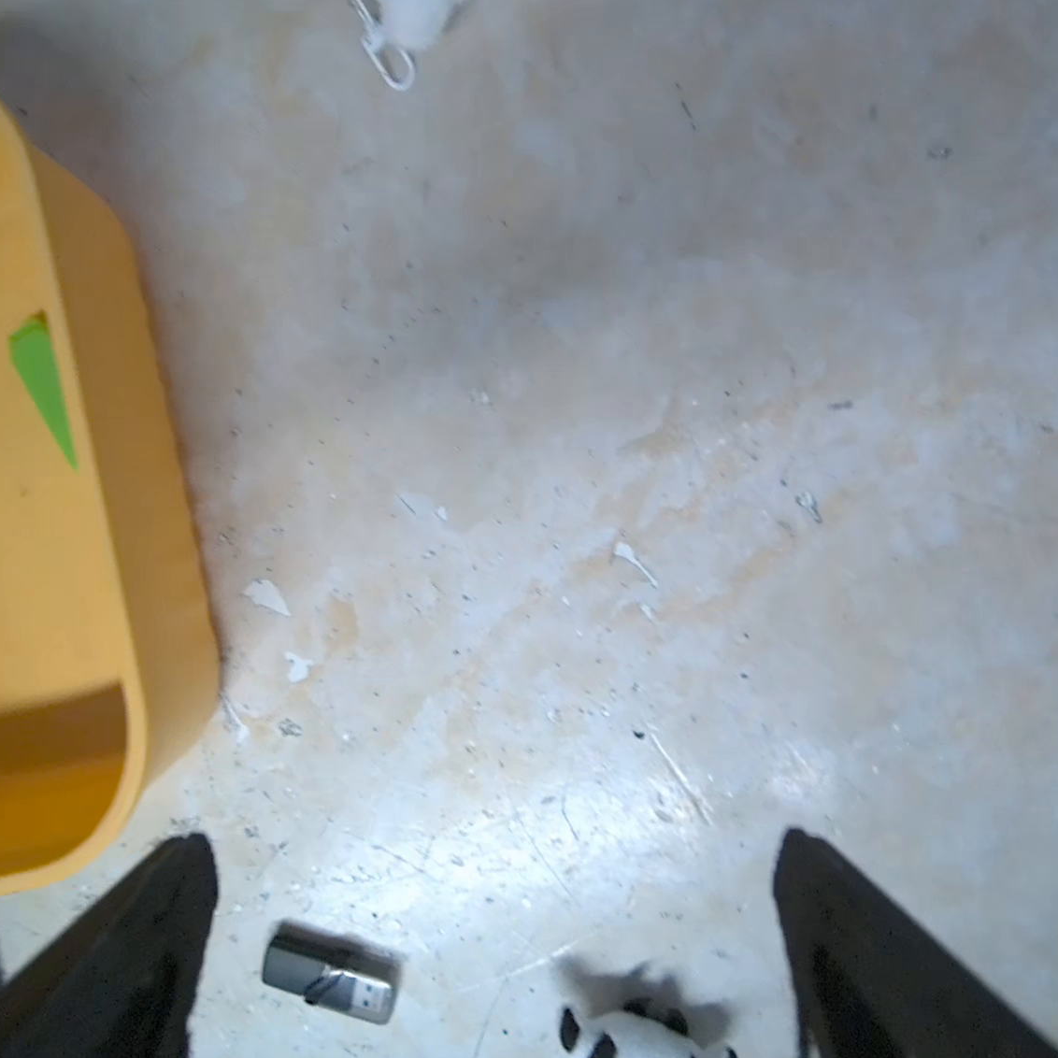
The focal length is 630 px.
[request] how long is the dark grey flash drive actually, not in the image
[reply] 0.05 m
